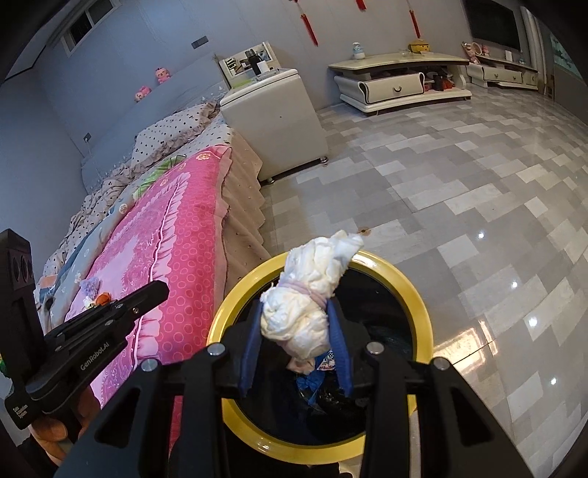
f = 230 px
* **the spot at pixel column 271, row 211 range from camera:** 118.9 cm.
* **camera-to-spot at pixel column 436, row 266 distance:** 67.5 cm.
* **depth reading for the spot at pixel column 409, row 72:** 127.7 cm.
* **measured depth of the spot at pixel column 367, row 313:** 30.6 cm.
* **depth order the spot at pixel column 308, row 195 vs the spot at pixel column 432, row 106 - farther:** The spot at pixel column 432, row 106.
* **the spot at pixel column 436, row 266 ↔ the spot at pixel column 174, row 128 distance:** 180.2 cm.
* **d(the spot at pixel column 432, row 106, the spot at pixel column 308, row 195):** 150.9 cm.
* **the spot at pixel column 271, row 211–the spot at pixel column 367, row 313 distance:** 96.0 cm.
